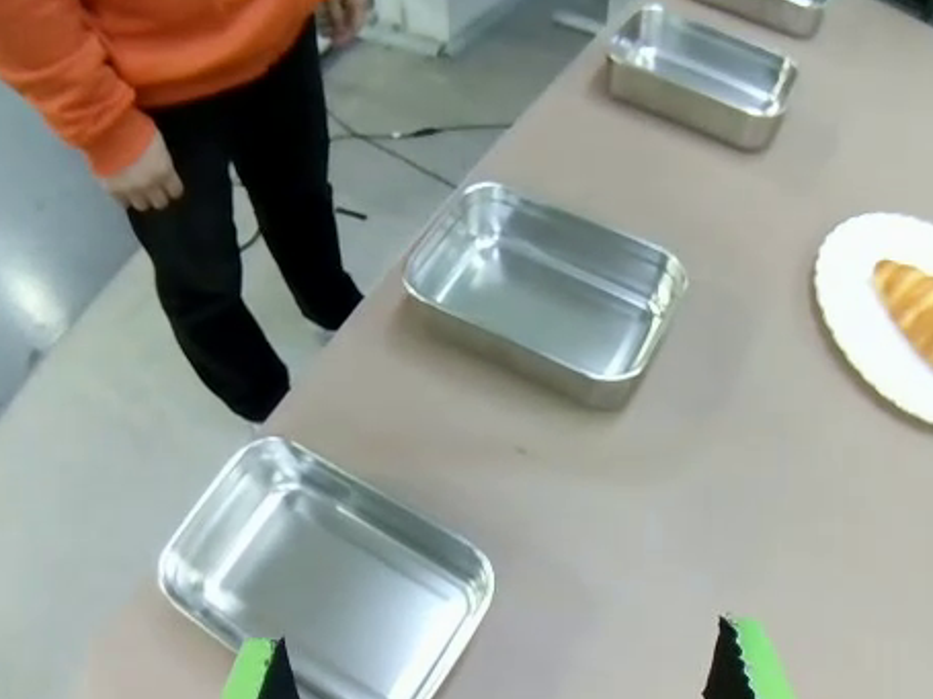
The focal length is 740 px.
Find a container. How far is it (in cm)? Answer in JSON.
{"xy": [564, 298], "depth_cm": 55.8}
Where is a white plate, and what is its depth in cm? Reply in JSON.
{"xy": [862, 326], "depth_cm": 53.1}
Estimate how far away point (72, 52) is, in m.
0.592
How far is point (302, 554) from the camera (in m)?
0.478
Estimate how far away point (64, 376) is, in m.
1.669
